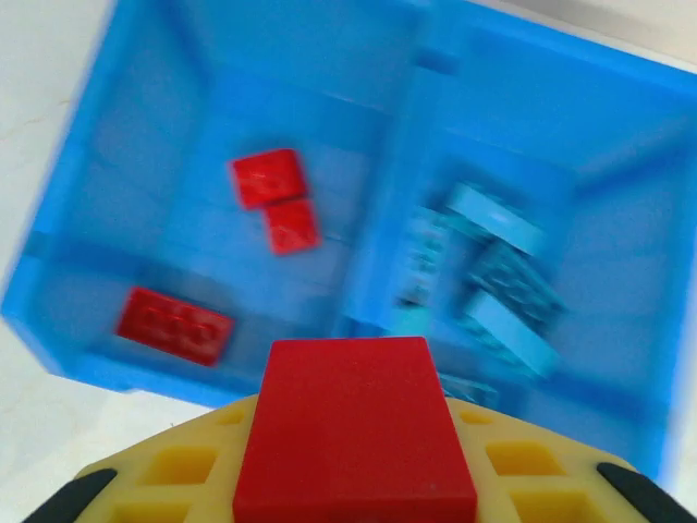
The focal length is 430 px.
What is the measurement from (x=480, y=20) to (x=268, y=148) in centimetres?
15.9

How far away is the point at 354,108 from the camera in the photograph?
30.9 centimetres

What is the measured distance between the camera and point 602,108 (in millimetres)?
242

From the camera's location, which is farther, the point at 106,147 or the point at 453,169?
the point at 453,169

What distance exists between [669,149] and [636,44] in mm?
162

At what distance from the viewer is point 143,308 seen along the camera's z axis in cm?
26.3

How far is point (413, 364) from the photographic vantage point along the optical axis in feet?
0.253

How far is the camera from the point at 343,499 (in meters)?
0.053

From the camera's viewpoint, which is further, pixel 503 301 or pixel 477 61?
pixel 503 301

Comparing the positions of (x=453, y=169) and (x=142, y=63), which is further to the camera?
(x=453, y=169)

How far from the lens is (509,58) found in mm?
224

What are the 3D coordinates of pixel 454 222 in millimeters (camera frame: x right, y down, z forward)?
(72, -26, 293)

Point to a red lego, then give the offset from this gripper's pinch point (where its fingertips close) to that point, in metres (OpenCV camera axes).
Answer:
[354, 430], offset (-0.001, -0.010, -0.031)

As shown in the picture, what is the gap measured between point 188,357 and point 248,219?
0.099m

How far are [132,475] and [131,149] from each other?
0.678ft

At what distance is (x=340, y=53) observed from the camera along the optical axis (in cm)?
25.6

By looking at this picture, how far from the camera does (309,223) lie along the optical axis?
0.920 ft

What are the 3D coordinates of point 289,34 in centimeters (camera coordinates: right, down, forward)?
(-3.5, -13.3, 25.0)
